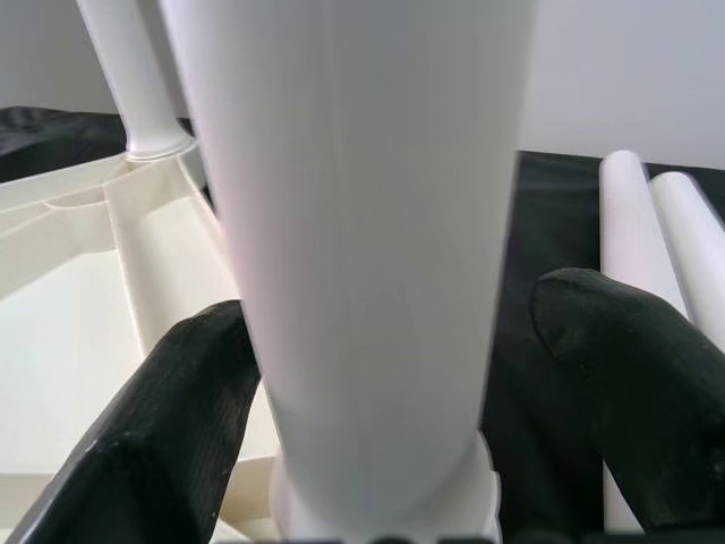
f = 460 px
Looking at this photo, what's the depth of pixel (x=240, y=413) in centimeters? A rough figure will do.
8 centimetres or so.

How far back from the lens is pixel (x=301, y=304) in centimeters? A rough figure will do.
6 centimetres from the camera.

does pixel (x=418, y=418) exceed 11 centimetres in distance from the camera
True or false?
False

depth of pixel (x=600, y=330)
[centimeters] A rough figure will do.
Its depth is about 8 centimetres.

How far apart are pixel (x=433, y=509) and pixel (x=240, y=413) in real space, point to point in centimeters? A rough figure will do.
Close to 4 centimetres.

